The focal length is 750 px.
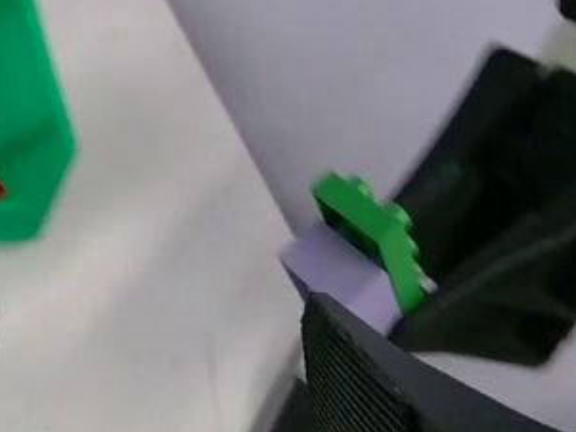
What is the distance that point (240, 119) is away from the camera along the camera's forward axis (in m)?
0.790

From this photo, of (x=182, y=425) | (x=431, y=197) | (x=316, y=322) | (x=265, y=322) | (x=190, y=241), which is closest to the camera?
(x=316, y=322)

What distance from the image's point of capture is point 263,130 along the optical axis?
79.0 centimetres

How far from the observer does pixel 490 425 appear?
89 mm

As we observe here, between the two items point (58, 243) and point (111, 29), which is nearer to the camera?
point (58, 243)

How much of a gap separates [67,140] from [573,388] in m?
0.637

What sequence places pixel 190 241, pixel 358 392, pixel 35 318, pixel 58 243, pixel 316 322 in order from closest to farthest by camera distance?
1. pixel 358 392
2. pixel 316 322
3. pixel 35 318
4. pixel 58 243
5. pixel 190 241

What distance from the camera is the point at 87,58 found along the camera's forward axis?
58.3 cm

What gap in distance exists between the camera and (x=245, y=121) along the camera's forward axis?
789 mm

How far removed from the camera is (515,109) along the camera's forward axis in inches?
11.97

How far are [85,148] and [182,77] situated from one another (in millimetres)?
185

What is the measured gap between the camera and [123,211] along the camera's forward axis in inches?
22.10

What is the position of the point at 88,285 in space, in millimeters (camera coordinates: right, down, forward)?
(-137, 48, 502)

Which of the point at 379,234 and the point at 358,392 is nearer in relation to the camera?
the point at 358,392

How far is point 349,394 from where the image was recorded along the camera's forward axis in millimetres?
115

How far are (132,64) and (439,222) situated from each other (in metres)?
0.404

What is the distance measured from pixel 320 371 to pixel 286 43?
0.639 meters

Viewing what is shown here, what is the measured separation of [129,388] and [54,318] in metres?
0.077

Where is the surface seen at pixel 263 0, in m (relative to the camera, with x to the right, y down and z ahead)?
(-0.025, -0.209, 0.730)

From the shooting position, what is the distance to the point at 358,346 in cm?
11.5

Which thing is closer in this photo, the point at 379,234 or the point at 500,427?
the point at 500,427

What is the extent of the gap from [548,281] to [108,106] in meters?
0.403

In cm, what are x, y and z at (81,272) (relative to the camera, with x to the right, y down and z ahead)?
(-14.2, 3.9, 50.0)
